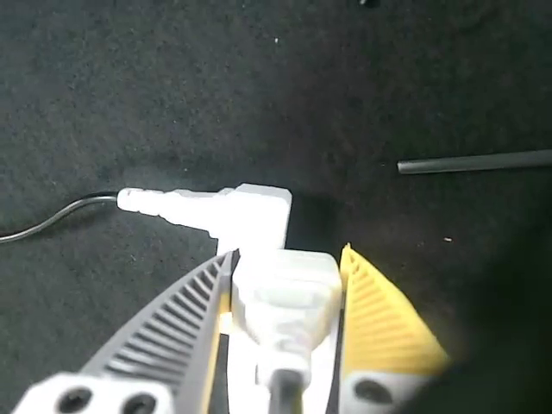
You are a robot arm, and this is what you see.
the surface at [431, 173] vs the surface at [157, 241], which is further away Answer: the surface at [157, 241]
how far the surface at [174, 207] from the surface at [431, 173] Answer: 0.084 metres
How far is the surface at [13, 166] from me, looking through this camera? Answer: 0.153 metres
Not the pixel distance, the real one: how far is the surface at [157, 241] from the surface at [413, 329]? Answer: 0.095 metres
Which sits in front relative to the camera, the surface at [413, 329] or the surface at [248, 228]? Answer: the surface at [413, 329]
At what distance from the camera does the surface at [174, 207] appear? Answer: 0.130 metres
If I drew a straight line from the surface at [13, 166] to the surface at [248, 228], how long would it be? Answer: 0.101 metres
Report the depth value at the surface at [219, 153]. Answer: 0.137 metres
